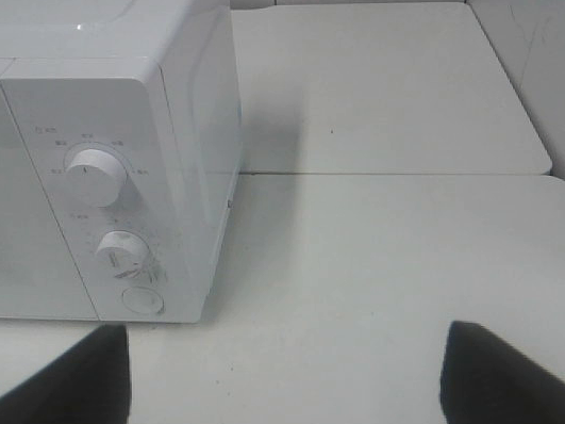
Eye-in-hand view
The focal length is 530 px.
Under 0.57 m from my fingertips to the round control at pixel column 95, row 174?
Answer: Yes.
Say how the jaws should travel, in their own frame, to arrive at the microwave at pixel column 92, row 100. Reply in plain English.
Answer: 0.114 m left, 0.025 m up and 0.235 m forward in the gripper frame.
